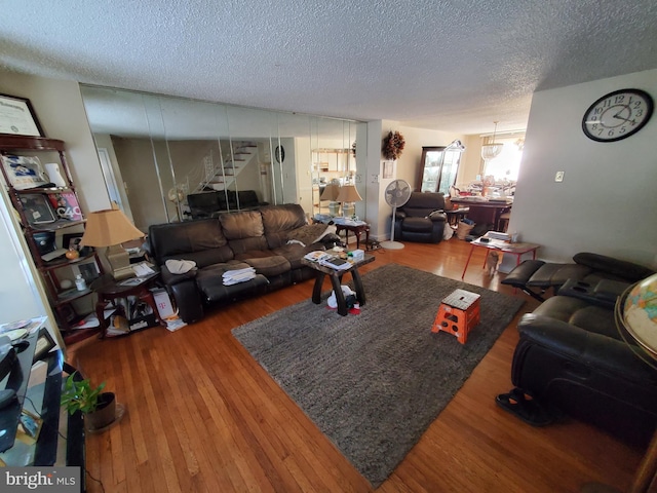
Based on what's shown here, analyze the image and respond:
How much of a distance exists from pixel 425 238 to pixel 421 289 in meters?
2.03

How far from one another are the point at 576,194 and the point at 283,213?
11.5 feet

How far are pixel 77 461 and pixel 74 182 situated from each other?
231 centimetres

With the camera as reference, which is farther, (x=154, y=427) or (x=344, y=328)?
(x=344, y=328)

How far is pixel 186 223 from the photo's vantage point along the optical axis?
115 inches

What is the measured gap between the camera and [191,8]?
4.00 ft

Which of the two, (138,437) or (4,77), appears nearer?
(138,437)

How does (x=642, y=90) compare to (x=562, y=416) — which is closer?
(x=562, y=416)

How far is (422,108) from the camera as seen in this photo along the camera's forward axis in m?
3.44

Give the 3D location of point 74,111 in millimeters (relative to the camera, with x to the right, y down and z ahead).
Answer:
(-2262, -1202, 2219)

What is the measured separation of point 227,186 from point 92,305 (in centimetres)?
228

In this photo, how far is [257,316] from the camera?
8.23 feet

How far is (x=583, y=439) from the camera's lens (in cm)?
133

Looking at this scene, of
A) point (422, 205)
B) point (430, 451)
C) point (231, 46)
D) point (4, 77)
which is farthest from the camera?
point (422, 205)

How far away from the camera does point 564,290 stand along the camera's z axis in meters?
1.94

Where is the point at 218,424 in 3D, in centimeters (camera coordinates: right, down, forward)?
(-64, 104, 145)

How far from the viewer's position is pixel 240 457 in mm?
1283

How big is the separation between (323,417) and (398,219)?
4060 mm

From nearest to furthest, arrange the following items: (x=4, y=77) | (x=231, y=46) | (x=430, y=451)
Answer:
(x=430, y=451) < (x=231, y=46) < (x=4, y=77)

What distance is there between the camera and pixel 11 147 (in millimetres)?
1796

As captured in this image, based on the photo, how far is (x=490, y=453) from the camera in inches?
49.9

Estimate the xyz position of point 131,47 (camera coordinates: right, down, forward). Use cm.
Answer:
(-126, -128, 160)

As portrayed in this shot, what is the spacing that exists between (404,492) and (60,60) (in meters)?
3.33
